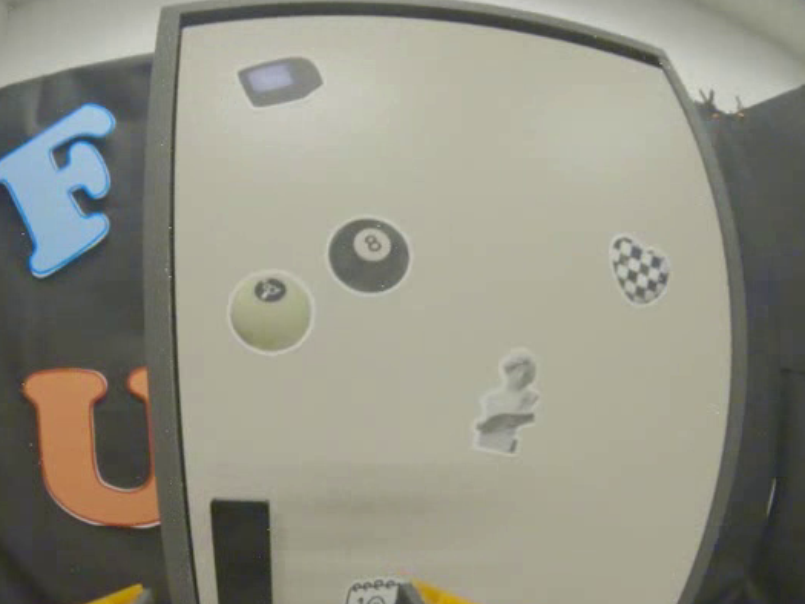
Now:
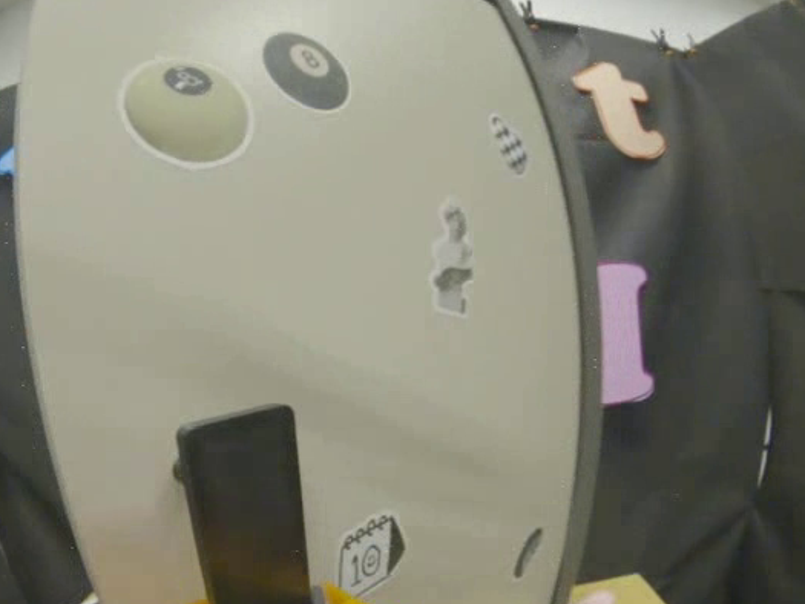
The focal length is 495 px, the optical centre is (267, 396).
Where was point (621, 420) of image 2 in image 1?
hidden
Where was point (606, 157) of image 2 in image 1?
hidden
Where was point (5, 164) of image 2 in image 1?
out of view
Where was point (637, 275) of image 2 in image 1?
hidden
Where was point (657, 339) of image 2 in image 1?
hidden
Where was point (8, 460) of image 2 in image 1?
out of view
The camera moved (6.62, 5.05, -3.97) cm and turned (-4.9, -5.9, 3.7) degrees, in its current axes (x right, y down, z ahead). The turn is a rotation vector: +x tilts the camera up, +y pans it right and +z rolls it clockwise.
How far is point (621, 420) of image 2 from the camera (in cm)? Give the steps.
In image 1: hidden, so can't triangulate
Depth by eye ≈ 79.9 cm
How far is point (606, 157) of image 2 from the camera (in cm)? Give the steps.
In image 1: hidden, so can't triangulate
Depth by eye ≈ 69.1 cm
